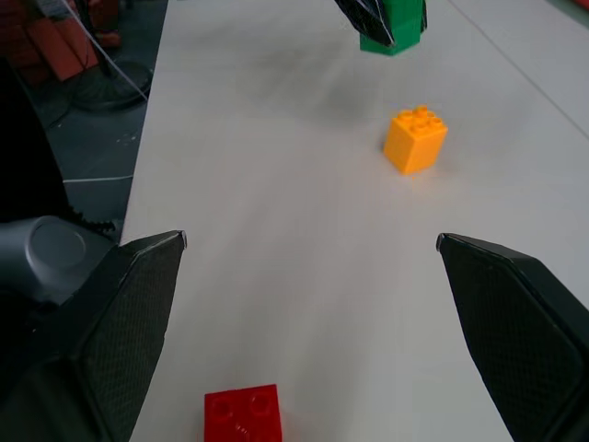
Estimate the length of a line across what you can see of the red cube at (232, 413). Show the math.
Physical span ≈ 3.0 cm
Edges: (204, 413), (279, 413)
Apparent span = 279 − 204 = 75 px
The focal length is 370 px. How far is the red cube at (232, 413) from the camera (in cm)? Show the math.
Distance = focal length × physical span / apparent span = 370 × 3.0 / 75 = 14.8 cm
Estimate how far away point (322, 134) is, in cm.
31.1
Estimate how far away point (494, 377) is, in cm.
7.5
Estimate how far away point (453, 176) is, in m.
0.28
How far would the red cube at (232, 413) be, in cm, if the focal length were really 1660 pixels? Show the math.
Distance = focal length × physical span / apparent span = 1660 × 3.0 / 75 = 66.4 cm
